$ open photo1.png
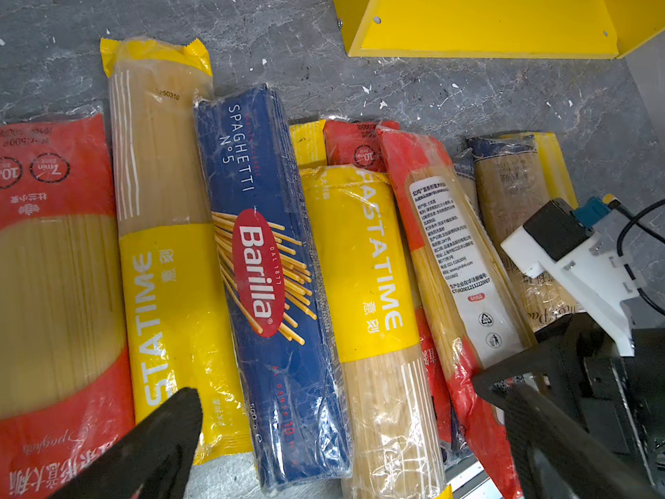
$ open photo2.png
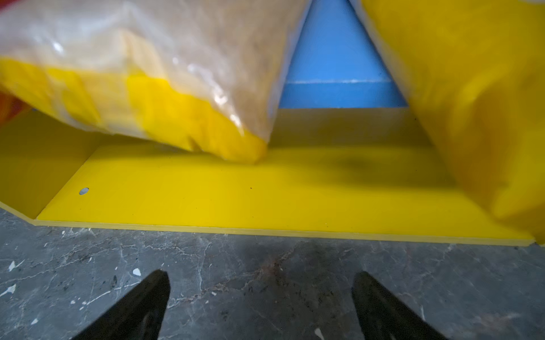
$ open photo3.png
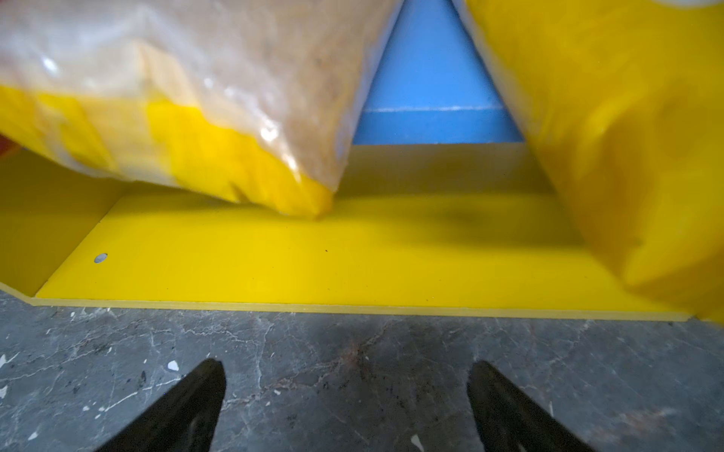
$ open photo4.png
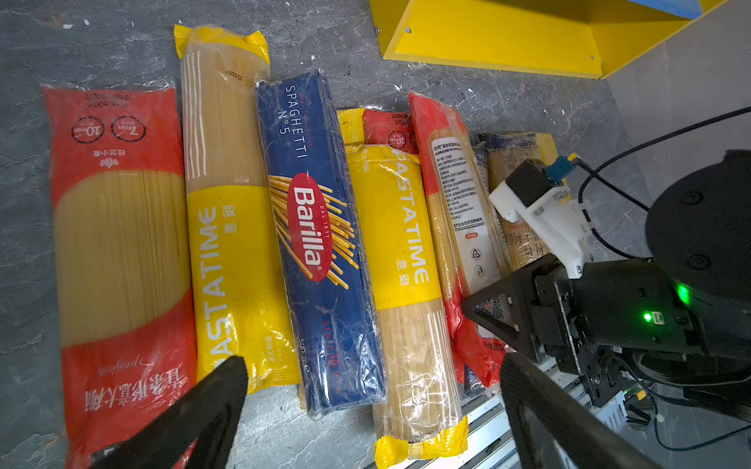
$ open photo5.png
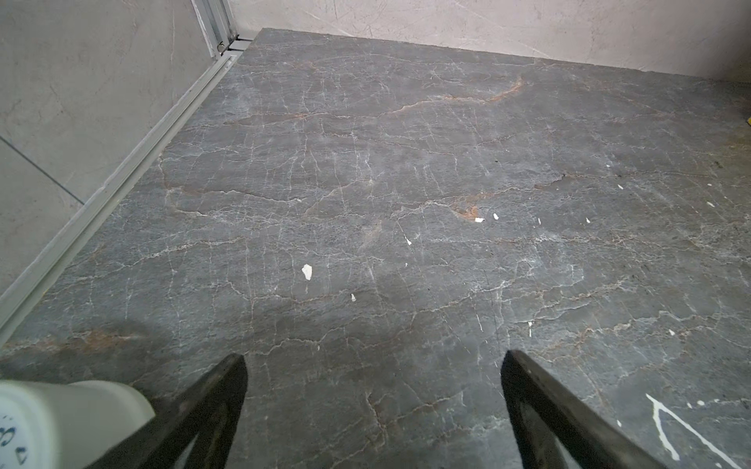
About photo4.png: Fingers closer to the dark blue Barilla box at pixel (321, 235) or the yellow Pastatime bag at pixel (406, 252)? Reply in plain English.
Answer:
The closer one is the dark blue Barilla box.
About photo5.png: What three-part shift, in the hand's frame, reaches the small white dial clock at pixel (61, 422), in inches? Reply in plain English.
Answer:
4.1 inches to the left, 0.3 inches down and 0.4 inches back to get there.
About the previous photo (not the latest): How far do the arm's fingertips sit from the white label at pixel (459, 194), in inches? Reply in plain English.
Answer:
Something like 7.8 inches.
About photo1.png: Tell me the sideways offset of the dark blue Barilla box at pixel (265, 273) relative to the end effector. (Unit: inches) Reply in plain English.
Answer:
Something like 2.3 inches to the left.
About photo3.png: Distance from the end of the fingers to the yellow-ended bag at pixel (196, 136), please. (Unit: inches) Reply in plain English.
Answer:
Approximately 3.4 inches.
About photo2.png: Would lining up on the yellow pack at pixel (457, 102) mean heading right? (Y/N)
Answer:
Y.
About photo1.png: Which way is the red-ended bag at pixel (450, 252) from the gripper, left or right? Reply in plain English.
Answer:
The red-ended bag at pixel (450, 252)? right.
